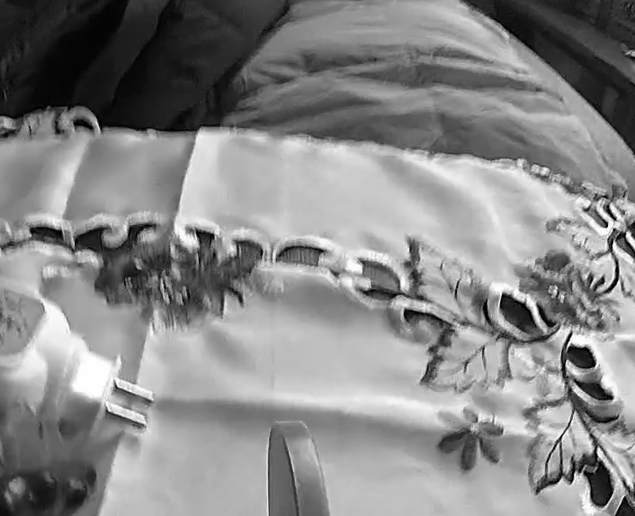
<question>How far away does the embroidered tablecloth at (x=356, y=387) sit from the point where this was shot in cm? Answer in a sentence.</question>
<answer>It's 21.2cm away.</answer>
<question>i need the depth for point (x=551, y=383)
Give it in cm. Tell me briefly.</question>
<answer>Estimated at 23.6cm.</answer>
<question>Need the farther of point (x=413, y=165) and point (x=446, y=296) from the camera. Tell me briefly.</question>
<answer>Point (x=413, y=165), I'd say.</answer>
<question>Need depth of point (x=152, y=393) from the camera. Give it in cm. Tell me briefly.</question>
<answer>Roughly 19.3cm from the viewpoint.</answer>
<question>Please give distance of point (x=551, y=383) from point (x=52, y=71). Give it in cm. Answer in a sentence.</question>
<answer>It comes to 51.7cm.</answer>
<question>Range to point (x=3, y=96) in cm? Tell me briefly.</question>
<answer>Roughly 48.0cm.</answer>
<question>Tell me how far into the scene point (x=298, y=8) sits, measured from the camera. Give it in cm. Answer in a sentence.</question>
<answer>Point (x=298, y=8) sits about 61.7cm away.</answer>
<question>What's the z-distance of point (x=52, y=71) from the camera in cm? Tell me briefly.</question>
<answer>Somewhere near 50.5cm.</answer>
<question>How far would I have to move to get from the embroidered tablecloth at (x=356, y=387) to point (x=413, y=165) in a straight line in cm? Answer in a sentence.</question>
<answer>That's roughly 18.0cm.</answer>
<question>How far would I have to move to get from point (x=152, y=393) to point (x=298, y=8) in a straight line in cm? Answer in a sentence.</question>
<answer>It comes to 55.3cm.</answer>
